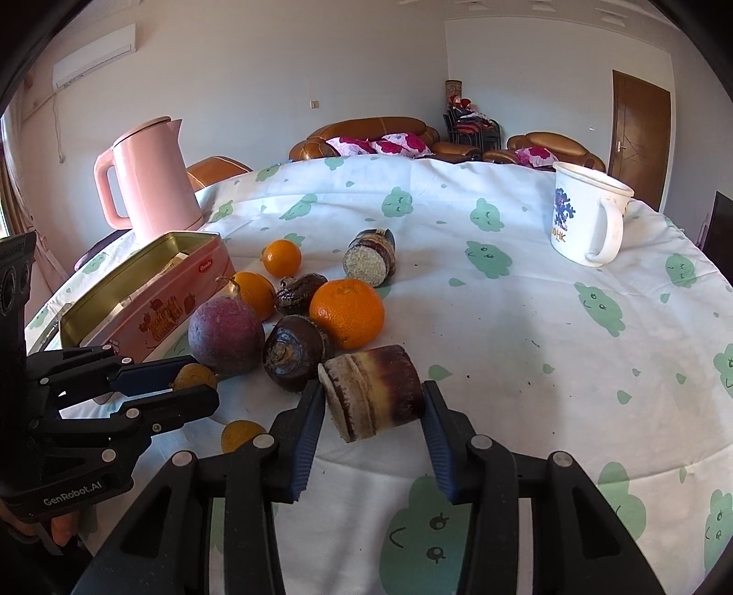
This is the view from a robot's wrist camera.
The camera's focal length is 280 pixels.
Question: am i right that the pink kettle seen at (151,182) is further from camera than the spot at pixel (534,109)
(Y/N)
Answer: N

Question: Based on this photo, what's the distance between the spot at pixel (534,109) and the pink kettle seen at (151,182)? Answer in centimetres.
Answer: 428.7 centimetres

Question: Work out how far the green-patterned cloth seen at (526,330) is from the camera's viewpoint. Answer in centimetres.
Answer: 17.2 centimetres

